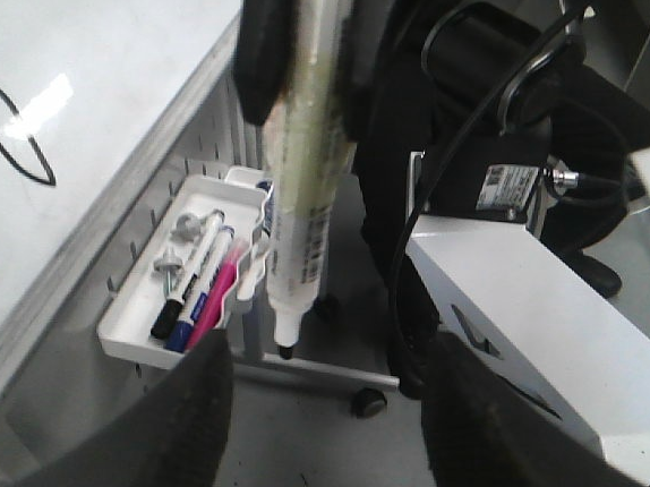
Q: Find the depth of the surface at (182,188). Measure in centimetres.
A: I'd say 56 cm.
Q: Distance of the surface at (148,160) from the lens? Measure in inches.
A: It's roughly 14 in from the lens.
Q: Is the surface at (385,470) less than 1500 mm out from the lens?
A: Yes.
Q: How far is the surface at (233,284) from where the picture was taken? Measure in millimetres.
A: Maybe 503 mm.
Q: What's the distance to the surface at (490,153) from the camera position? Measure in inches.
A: Around 17 in.
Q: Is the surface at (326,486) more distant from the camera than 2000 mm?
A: No.
